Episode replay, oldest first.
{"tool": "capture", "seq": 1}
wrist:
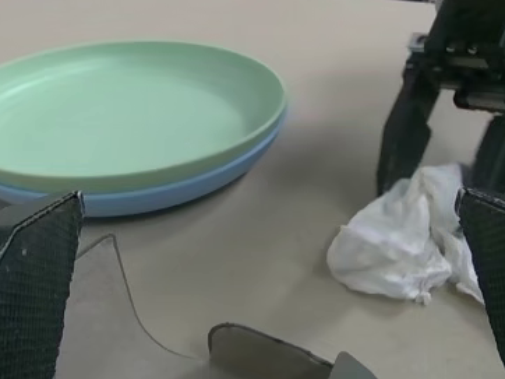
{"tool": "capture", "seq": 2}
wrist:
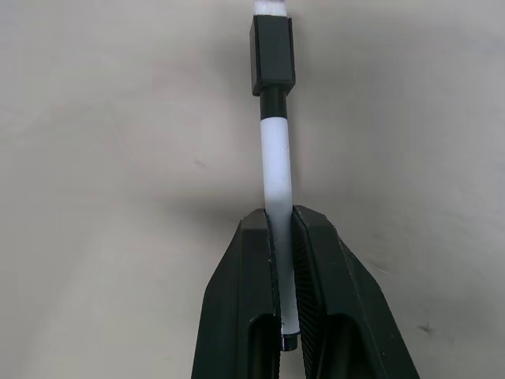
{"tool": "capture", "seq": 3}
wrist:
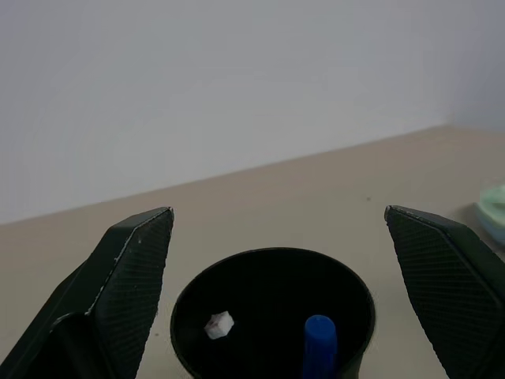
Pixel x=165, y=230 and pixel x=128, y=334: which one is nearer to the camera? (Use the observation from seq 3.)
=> pixel x=128, y=334
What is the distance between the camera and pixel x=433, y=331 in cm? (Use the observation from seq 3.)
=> 7.7 centimetres
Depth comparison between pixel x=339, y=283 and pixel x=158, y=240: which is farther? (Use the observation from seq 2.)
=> pixel x=158, y=240
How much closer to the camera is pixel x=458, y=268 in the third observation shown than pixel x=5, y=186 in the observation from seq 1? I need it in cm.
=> 17.8 centimetres
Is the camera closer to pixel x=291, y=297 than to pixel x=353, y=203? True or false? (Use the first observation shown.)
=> true
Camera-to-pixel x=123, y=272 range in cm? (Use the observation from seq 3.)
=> 6.6 centimetres
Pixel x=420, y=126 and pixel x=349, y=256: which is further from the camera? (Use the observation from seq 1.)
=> pixel x=420, y=126
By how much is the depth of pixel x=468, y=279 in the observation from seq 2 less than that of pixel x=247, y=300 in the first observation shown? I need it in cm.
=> 11.8 centimetres
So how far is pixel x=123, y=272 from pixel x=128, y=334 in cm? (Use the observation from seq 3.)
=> 1.4 centimetres
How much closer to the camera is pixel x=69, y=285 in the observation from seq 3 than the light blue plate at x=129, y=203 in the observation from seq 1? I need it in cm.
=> 18.8 centimetres
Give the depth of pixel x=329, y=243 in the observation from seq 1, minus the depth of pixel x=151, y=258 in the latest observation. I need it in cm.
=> 17.3 centimetres
